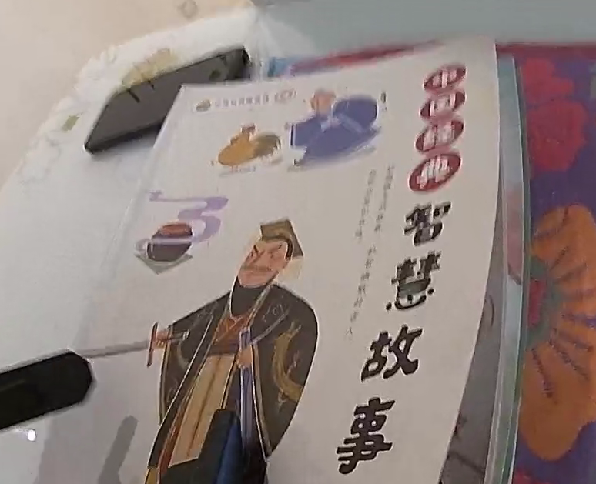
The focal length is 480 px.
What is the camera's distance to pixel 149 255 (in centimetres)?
19.2

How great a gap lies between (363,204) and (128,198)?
0.765ft

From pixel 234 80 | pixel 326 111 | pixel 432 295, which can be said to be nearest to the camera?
pixel 432 295

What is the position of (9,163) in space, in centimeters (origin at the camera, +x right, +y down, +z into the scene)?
(-84.7, -25.8, 120.8)

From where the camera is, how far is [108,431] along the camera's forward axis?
149mm

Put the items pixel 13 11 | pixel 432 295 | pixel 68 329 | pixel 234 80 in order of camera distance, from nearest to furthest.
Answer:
1. pixel 432 295
2. pixel 68 329
3. pixel 234 80
4. pixel 13 11

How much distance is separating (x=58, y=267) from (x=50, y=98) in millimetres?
1220

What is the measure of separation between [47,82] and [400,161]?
1459 millimetres

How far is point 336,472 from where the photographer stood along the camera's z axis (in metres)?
0.096

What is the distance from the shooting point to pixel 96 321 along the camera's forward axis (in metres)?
0.184

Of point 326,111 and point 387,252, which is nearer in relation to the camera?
point 387,252

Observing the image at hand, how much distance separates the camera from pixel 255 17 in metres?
0.412

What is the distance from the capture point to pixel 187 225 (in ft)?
0.630

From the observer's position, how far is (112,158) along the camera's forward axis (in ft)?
1.247

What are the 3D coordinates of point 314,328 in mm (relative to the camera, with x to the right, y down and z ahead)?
(5, 24, 131)

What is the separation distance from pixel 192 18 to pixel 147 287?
1.840m

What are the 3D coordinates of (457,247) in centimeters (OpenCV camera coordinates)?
(4.3, 0.1, 12.2)

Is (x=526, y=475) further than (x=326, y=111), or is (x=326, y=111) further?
(x=326, y=111)

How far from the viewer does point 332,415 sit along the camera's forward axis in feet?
0.357

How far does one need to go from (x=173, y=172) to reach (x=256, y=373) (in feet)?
0.392

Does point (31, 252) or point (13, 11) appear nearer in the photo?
point (31, 252)

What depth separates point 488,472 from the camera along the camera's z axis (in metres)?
0.112

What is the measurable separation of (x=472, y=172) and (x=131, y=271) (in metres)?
0.139
